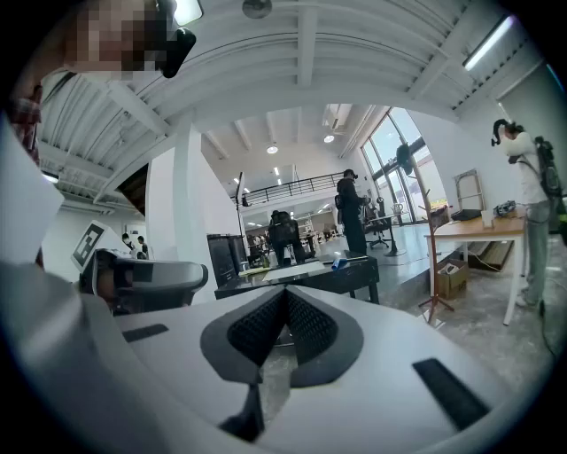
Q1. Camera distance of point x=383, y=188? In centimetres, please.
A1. 521.7 centimetres

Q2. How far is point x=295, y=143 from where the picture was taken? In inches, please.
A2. 281.8 inches

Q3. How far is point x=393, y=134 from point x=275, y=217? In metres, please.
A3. 5.510 metres

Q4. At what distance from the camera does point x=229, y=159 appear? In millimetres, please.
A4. 7309 millimetres

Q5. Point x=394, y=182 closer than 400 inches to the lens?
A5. Yes

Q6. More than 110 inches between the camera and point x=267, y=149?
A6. Yes

